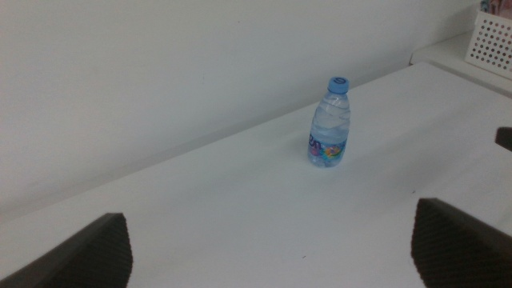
The width across the bottle at pixel [331, 119] works out to 59 mm.
The object referred to as the bottle at pixel [331, 119] is roughly 158 mm long.
From the lens, the bottle at pixel [331, 119] is about 592 mm away.
